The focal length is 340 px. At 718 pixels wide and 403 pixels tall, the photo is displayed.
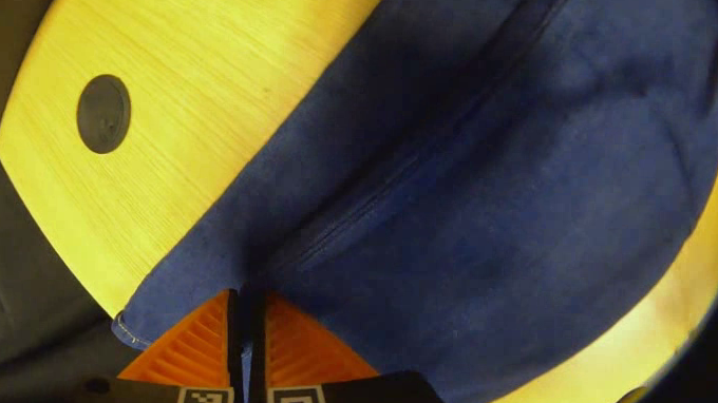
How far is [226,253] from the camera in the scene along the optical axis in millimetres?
142

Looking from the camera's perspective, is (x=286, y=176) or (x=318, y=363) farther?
(x=286, y=176)

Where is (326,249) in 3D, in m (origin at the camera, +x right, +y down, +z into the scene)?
(-0.012, 0.021, 0.132)

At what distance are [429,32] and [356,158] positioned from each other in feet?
0.203

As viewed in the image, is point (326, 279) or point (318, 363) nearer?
point (318, 363)

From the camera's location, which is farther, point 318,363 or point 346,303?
point 346,303

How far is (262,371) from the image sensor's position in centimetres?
8.3

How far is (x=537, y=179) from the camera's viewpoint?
0.122 m

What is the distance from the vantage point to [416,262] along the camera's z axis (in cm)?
13.3

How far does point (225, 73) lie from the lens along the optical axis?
13.0 cm

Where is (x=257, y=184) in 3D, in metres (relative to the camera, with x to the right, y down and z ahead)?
(-0.041, -0.008, 0.133)

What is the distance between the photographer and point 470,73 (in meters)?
0.113

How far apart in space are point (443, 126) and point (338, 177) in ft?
0.147

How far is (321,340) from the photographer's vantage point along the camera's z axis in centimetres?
10.4

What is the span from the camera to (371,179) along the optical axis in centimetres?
12.4

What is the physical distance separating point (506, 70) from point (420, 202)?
0.064m

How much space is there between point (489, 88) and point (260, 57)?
3.74 inches

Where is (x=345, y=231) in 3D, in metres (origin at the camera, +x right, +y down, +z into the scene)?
(-0.005, 0.013, 0.129)

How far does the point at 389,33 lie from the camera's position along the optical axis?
0.113 metres

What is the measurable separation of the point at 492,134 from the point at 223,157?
11.3 centimetres

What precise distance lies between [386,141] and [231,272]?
0.308 ft
